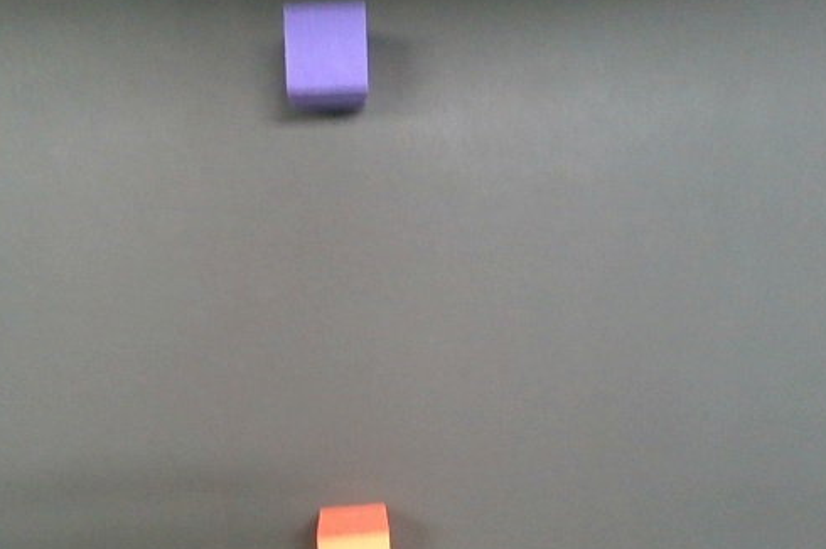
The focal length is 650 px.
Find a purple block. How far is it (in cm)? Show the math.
Position in the image: (326, 51)
Opposite edges: (286, 57), (367, 55)
Size in pixels = √((367 - 286)² + (57 - 55)²) = 81 px
Actual size ≈ 5.8 cm
Distance from the camera = focal length × actual size / size in pixels = 650 × 5.8 / 81 = 46.5 cm
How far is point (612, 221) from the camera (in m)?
0.544
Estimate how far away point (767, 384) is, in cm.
56.6
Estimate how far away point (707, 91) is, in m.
0.525
